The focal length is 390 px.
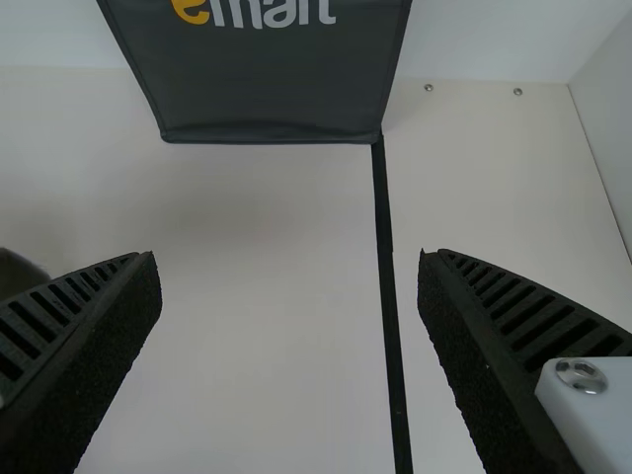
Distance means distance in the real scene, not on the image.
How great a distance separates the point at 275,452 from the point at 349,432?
0.075m

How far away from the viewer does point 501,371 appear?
7.0cm

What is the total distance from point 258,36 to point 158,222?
245 millimetres

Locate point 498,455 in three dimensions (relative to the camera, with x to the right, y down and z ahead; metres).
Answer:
(0.032, 0.039, 0.069)

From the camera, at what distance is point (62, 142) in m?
0.516

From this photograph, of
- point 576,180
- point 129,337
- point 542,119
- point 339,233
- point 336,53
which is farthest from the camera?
point 542,119

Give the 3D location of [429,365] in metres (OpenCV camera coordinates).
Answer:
(0.121, 0.139, 0.415)

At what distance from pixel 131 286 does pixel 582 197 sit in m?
0.587

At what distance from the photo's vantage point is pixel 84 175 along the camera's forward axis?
1.628ft

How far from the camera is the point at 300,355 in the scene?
16.29 inches

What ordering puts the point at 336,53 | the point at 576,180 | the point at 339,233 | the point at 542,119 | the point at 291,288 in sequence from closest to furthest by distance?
the point at 336,53 → the point at 291,288 → the point at 339,233 → the point at 576,180 → the point at 542,119

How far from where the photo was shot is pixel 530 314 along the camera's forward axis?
8.2cm

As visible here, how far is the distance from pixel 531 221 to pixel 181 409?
46.9 centimetres

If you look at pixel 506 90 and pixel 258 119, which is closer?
pixel 258 119

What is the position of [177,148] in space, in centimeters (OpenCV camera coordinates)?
(-18.7, -11.8, 52.0)

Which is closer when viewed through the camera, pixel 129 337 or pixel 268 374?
pixel 129 337

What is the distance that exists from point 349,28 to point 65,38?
417 mm

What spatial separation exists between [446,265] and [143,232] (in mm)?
436

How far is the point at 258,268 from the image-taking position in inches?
17.83

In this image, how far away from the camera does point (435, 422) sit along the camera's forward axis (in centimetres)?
39.2

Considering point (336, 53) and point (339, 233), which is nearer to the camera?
point (336, 53)

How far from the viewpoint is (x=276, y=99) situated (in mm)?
455

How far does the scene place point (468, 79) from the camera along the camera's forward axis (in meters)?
0.599
